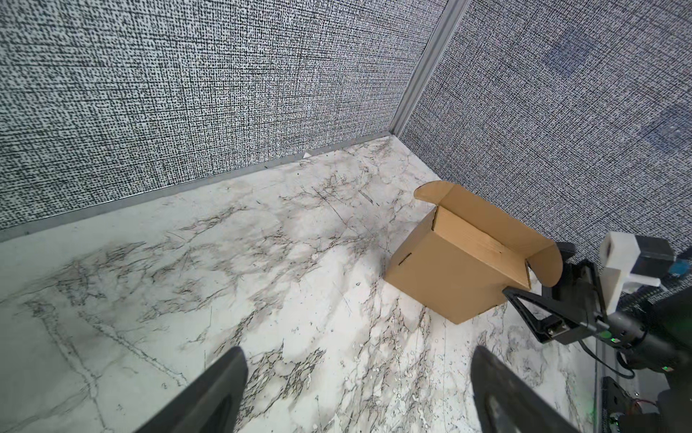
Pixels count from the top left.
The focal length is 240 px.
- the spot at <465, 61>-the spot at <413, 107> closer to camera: spot at <465, 61>
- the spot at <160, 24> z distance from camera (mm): 272
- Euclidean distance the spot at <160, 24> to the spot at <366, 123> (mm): 488
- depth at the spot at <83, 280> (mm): 268
